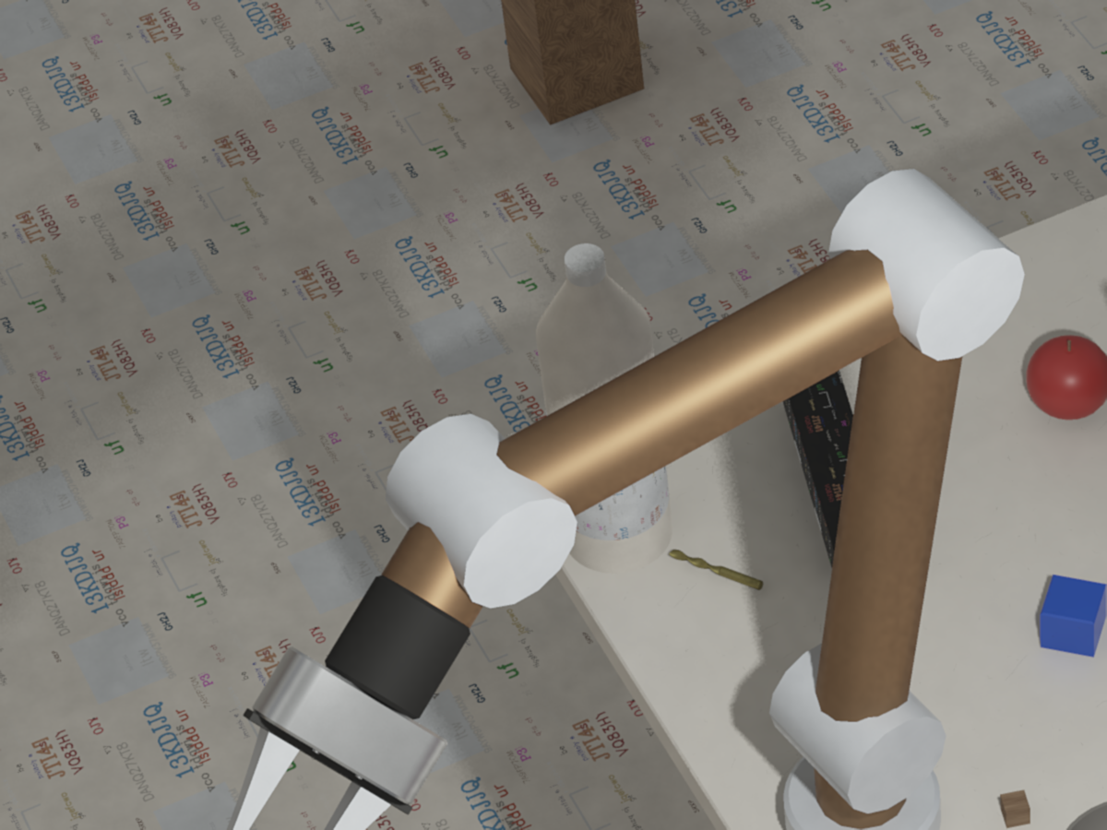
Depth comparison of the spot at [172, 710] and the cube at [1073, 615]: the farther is the spot at [172, 710].
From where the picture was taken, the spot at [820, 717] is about 3.0 m away.
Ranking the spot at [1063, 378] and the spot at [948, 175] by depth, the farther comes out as the spot at [948, 175].
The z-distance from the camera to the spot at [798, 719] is 3.0 m.
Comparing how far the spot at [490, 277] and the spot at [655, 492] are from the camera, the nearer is the spot at [655, 492].
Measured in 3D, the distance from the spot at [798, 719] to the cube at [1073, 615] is 0.3 m.
